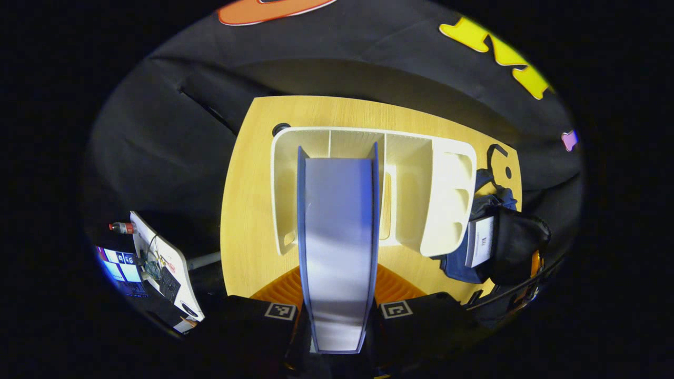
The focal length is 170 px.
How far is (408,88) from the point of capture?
1.003 feet

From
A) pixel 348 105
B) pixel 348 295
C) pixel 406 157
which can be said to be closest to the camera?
pixel 348 295

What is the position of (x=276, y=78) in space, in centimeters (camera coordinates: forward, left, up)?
(31.8, 15.7, 33.3)

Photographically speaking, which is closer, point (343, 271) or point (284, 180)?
point (343, 271)

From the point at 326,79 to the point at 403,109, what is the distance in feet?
0.767

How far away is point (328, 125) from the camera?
39.2 cm

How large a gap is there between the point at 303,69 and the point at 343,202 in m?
0.390

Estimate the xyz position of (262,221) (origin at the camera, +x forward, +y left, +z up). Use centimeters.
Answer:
(36.7, 17.8, -8.1)

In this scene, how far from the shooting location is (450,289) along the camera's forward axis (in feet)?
1.149

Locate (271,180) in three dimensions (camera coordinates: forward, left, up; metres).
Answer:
(0.217, 0.089, 0.017)

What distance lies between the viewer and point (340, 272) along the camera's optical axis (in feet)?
0.273

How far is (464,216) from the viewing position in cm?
22.4

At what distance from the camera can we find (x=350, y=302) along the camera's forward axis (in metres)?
0.080

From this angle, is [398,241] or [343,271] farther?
[398,241]

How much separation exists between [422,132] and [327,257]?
0.455 metres

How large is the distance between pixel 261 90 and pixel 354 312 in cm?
58.3

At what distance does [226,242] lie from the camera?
35.7cm

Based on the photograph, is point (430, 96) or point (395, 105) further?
point (395, 105)

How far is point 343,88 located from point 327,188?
1.324ft

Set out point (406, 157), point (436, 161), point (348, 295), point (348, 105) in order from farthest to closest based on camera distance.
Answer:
point (348, 105), point (406, 157), point (436, 161), point (348, 295)

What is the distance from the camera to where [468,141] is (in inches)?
15.52

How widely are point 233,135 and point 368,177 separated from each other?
825mm

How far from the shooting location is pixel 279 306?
0.060 meters
